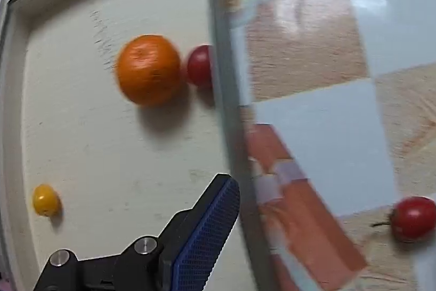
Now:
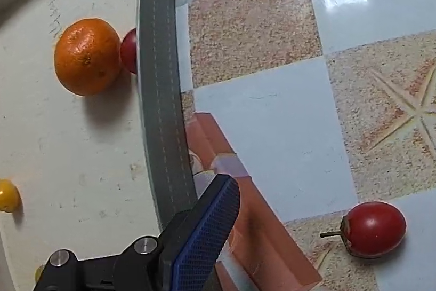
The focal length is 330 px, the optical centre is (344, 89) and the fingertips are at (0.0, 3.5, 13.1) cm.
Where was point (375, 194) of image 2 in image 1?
[414, 191]
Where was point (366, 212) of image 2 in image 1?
[408, 205]
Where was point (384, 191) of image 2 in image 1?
[421, 189]
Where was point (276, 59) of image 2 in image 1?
[330, 79]
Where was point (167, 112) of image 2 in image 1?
[229, 123]
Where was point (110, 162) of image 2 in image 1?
[168, 168]
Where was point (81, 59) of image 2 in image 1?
[148, 73]
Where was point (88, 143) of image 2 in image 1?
[143, 151]
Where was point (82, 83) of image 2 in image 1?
[149, 96]
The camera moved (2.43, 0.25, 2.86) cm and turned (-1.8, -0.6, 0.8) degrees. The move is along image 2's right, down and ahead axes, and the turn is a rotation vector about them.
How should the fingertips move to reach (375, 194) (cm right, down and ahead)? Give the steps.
Match in image 1: (414, 191)
Lens distortion: too large to triangulate
Estimated depth ≈ 13.0 cm
Right of the camera ≈ 1.3 cm
Down from the camera ≈ 4.3 cm
From the fingertips = (right, down, depth) - fingertips = (1.3, 4.3, 13.0) - (0.0, 3.5, 13.1) = (1.3, 0.8, -0.1) cm
If I closed now, would that point be between the fingertips? yes
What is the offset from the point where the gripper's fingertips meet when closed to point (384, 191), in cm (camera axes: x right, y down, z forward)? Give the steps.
Match in image 1: (421, 189)
Lens distortion: too large to triangulate
Estimated depth ≈ 13.0 cm
Right of the camera ≈ 1.6 cm
Down from the camera ≈ 4.2 cm
From the fingertips = (right, down, depth) - fingertips = (1.6, 4.2, 13.0) - (0.0, 3.5, 13.1) = (1.6, 0.7, -0.1) cm
If I closed now, would that point be between the fingertips? yes
